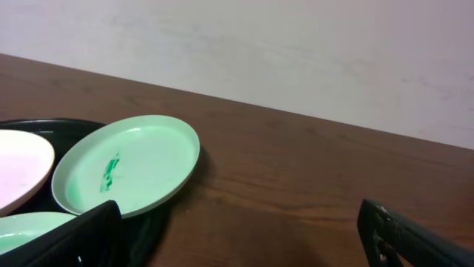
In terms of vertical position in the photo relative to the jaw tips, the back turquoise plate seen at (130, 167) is further up.
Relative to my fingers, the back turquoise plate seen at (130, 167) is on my left.
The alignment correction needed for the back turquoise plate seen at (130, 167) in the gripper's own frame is 0.143 m to the left and 0.107 m down.
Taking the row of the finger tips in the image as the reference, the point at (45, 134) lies above it.
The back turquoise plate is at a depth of 0.325 m.
